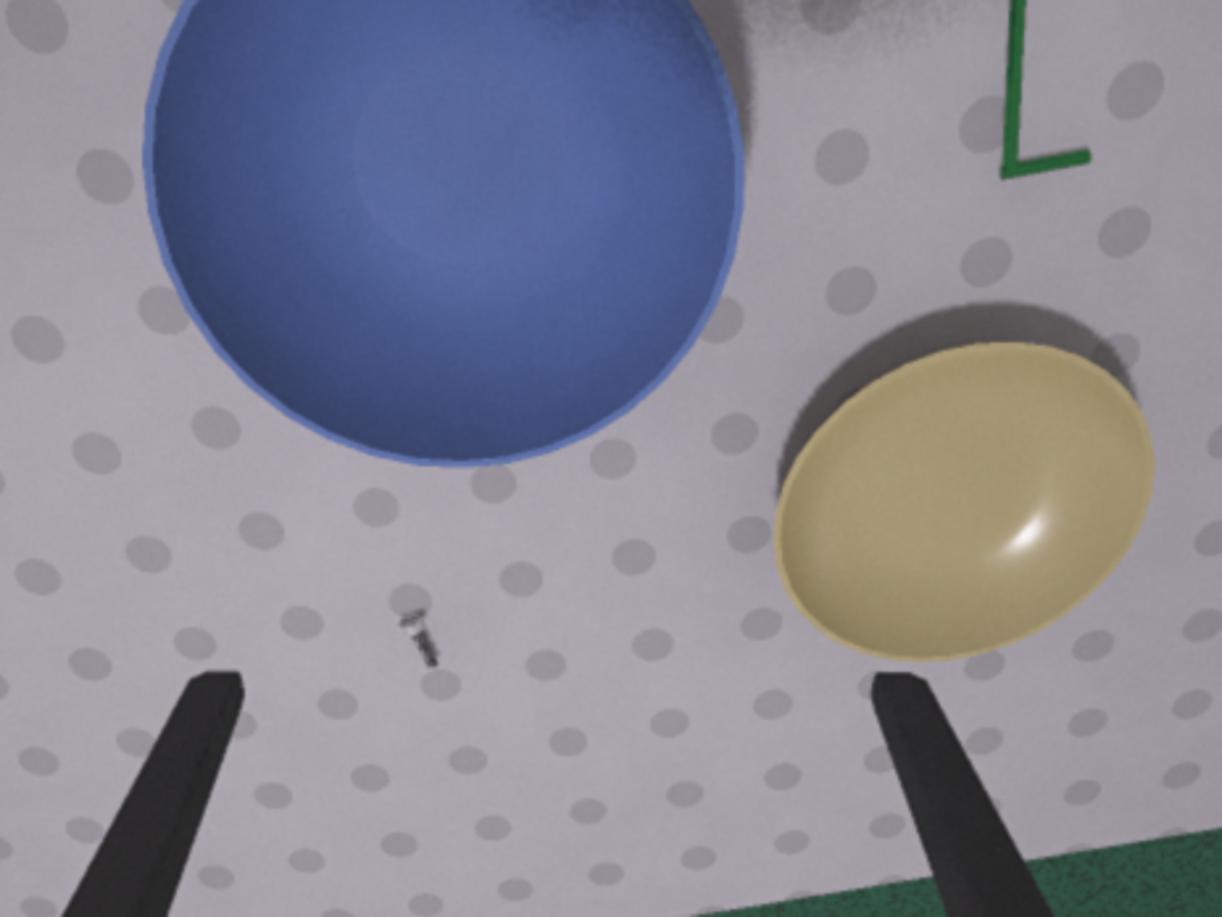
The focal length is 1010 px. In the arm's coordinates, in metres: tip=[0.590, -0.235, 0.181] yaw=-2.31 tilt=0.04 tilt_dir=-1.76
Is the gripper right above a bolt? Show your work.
Bolt: at (414, 631)
Spot straight below the gripper: (527, 161)
Error right in the image ~ -0.054 m
Error up in the image ~ -0.211 m
Image right, in the arm's axes = (cos(yaw), sin(yaw)) = (cos(-2.31), sin(-2.31)) = (-0.674, -0.739)
Image up, in the arm's axes = (-sin(yaw), cos(yaw)) = (0.739, -0.674)
Move = error right * image right + error up * image up = -0.054 * (-0.674, -0.739) + (-0.211) * (0.739, -0.674) = (-0.120, 0.182) m
Target = tip + move = (0.590, -0.235) + (-0.120, 0.182) = (0.470, -0.053) m
Length of the move = sqrt((-0.120)**2 + 0.182**2) = 0.218 m
Lined up (within 0.02 m)? 0.218 >= 0.02, so no
